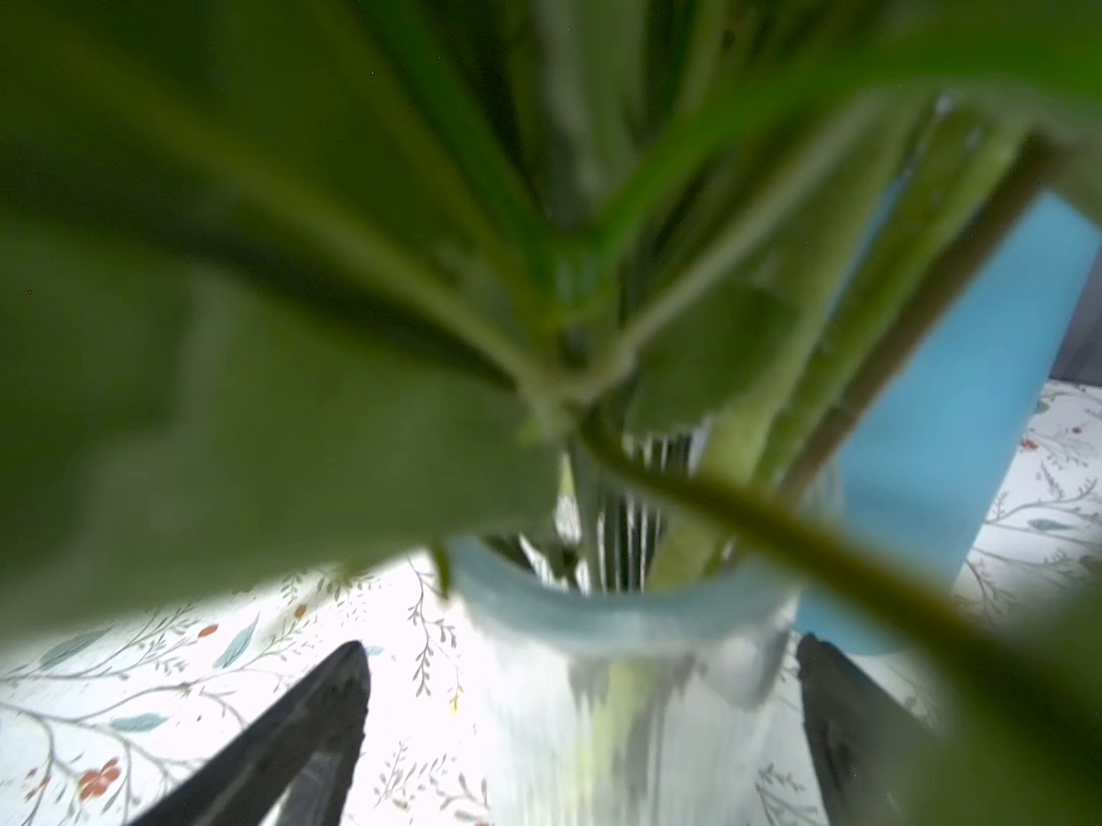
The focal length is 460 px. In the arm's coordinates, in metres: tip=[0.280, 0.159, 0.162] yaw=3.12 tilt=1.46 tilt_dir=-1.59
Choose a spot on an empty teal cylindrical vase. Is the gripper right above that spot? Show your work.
Empty teal cylindrical vase: pixel (952, 429)
Spot straight below the gripper: below the image
Offset right in the image ≈ 0.136 m
Offset up in the image ≈ 0.084 m
Image right, in the arm's axes = (cos(yaw), sin(yaw)) = (cos(3.12), sin(3.12)) = (-1.000, 0.022)
Image up, in the arm's axes = (-sin(yaw), cos(yaw)) = (-0.022, -1.000)
Move = offset right × image right + offset up × image up = 0.136 × (-1.000, 0.022) + 0.084 × (-0.022, -1.000) = (-0.138, -0.081) m
Goal = tip + move = (0.280, 0.159) + (-0.138, -0.081) = (0.142, 0.078) m
Distance to move = √((-0.138)² + (-0.081)²) = 0.160 m
Lined up (within 0.02 m)? 0.160 ≥ 0.02, so no
